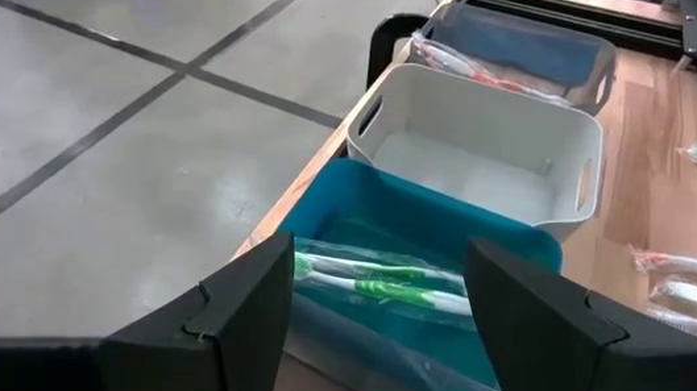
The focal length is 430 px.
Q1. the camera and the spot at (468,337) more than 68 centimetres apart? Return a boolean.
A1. False

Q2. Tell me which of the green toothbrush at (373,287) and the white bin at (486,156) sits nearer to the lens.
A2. The green toothbrush

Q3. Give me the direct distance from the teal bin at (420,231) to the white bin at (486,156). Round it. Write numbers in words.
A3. Fourteen centimetres

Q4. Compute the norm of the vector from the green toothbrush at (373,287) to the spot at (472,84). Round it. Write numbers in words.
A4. Twenty-three centimetres

